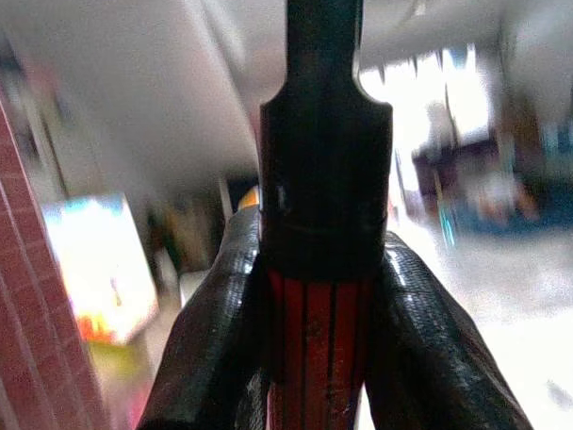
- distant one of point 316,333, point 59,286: point 59,286
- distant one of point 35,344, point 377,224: point 35,344
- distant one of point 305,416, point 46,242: point 46,242
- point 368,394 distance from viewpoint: 7.1 cm
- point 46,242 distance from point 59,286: 6.7 cm
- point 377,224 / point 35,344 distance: 58.3 cm
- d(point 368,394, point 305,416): 1.5 cm
